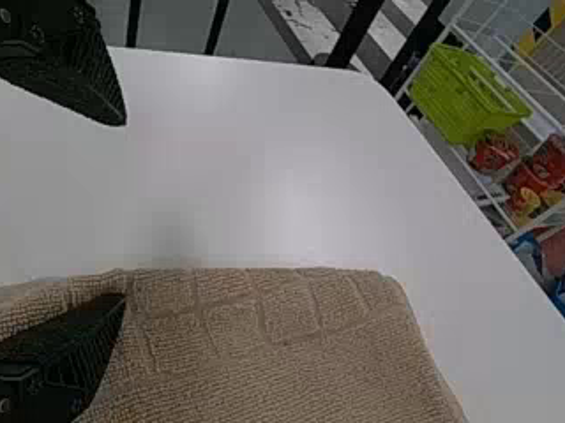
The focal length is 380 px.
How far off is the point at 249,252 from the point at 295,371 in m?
0.07

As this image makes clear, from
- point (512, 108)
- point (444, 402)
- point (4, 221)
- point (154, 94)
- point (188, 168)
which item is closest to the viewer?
point (4, 221)

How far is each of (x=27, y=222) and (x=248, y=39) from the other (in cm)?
209.9

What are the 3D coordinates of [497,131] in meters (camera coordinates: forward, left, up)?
(1.309, -0.728, 0.273)

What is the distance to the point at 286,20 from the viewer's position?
238.5cm

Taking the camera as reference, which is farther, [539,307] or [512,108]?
[512,108]

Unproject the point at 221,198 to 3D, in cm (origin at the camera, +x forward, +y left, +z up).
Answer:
(25.2, 4.0, 0.9)

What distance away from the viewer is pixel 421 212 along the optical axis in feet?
1.07

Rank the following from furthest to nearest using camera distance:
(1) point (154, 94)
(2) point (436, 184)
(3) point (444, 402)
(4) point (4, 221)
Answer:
(2) point (436, 184)
(1) point (154, 94)
(3) point (444, 402)
(4) point (4, 221)

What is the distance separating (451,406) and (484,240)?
16.9 centimetres

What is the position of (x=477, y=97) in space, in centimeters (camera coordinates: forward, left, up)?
(124.2, -62.8, 36.8)

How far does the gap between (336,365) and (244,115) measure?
205 millimetres

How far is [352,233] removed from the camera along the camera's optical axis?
279mm

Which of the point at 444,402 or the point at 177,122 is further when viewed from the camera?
the point at 177,122

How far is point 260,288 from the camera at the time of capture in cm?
21.3

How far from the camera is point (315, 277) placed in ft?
0.76

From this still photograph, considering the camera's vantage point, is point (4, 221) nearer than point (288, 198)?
Yes

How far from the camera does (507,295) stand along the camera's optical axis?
11.93 inches

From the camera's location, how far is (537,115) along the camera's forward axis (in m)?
1.29

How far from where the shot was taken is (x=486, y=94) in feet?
4.22

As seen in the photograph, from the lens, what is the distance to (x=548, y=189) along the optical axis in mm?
1201

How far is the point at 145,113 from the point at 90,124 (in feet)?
0.13

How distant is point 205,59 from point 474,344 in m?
0.31
